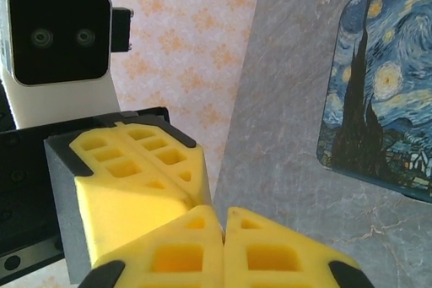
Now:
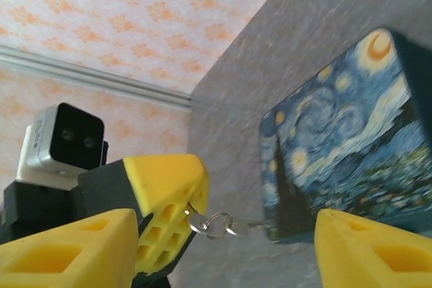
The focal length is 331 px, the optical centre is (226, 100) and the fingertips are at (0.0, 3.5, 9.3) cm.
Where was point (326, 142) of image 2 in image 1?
out of view
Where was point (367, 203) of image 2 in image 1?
out of view
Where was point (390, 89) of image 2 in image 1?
out of view
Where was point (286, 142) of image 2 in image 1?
[375, 47]
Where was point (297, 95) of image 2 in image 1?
out of view
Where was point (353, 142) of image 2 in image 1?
out of view
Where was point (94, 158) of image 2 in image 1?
[102, 56]
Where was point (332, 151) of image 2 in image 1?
out of view
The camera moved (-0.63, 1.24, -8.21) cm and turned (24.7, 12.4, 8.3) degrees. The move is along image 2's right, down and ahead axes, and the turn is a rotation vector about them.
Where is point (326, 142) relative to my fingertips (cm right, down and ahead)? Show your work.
Same point in image 1: out of view, so can't triangulate
Estimated depth ~ 25.7 cm
Right of the camera = (x - centre x) * depth / focal length = (326 - 226) * 25.7 / 331 = 7.8 cm
Down from the camera = (y - centre y) * depth / focal length = (142 - 100) * 25.7 / 331 = 3.3 cm
From the fingertips = (right, down, depth) - fingertips = (7.8, 3.3, 25.7) - (0.0, 3.5, 9.3) = (7.8, -0.2, 16.4) cm
Between the fingers? no
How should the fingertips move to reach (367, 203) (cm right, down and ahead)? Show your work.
Same point in image 1: out of view, so can't triangulate
Estimated depth ~ 20.9 cm
Right of the camera = (x - centre x) * depth / focal length = (367 - 226) * 20.9 / 331 = 8.9 cm
Down from the camera = (y - centre y) * depth / focal length = (203 - 100) * 20.9 / 331 = 6.5 cm
From the fingertips = (right, down, depth) - fingertips = (8.9, 6.5, 20.9) - (0.0, 3.5, 9.3) = (8.9, 3.0, 11.6) cm
Between the fingers? no
